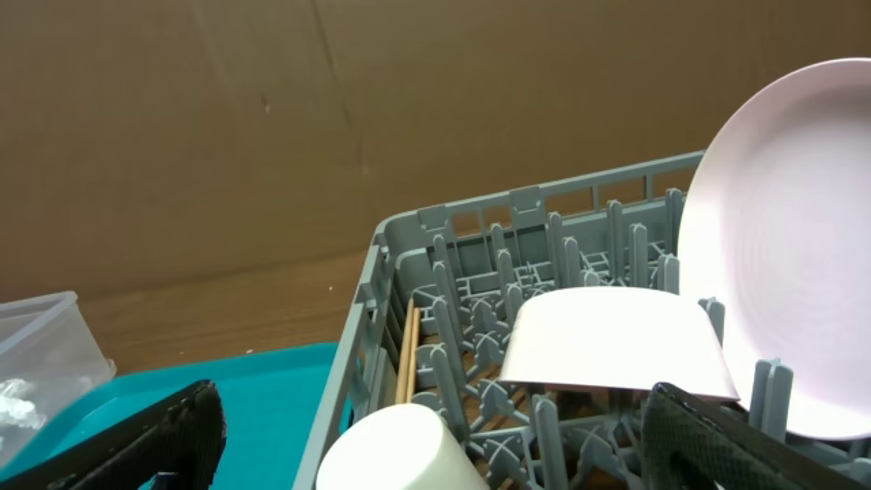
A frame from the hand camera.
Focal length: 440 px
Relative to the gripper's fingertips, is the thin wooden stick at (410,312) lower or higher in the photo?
In the photo, the thin wooden stick at (410,312) appears higher than the gripper's fingertips.
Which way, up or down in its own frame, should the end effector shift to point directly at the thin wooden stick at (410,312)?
For pointing at the thin wooden stick at (410,312), the required vertical shift in the gripper's own frame is down.
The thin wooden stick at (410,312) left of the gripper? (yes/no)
Yes.
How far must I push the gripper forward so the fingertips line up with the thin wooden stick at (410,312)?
To be level with the thin wooden stick at (410,312), the gripper must still advance 0.286 m.
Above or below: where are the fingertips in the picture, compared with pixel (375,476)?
In the picture, the fingertips are above pixel (375,476).
